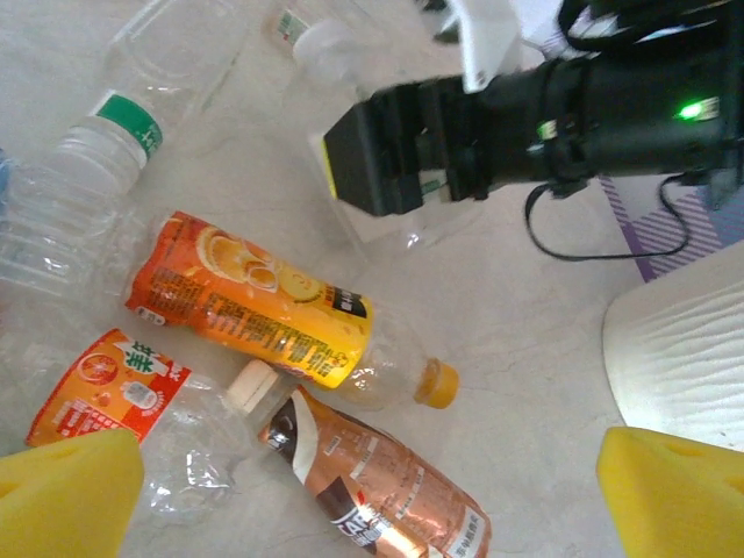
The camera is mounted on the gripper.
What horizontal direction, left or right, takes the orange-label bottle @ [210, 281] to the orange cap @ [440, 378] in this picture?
right
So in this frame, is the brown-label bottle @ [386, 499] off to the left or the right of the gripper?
right
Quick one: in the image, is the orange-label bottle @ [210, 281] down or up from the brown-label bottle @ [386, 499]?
up
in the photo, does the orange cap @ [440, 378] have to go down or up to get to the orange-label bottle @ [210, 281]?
up
